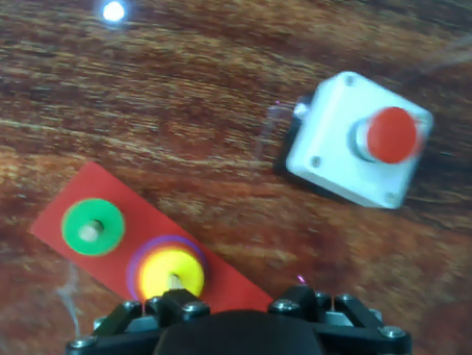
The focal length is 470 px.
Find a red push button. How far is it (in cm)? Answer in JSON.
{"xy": [393, 137], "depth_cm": 27.2}
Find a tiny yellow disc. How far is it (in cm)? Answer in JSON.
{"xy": [172, 261], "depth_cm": 29.3}
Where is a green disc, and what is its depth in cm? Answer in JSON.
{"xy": [93, 216], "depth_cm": 27.9}
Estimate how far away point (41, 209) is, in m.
0.308
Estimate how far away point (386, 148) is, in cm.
27.1
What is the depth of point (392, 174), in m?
0.301
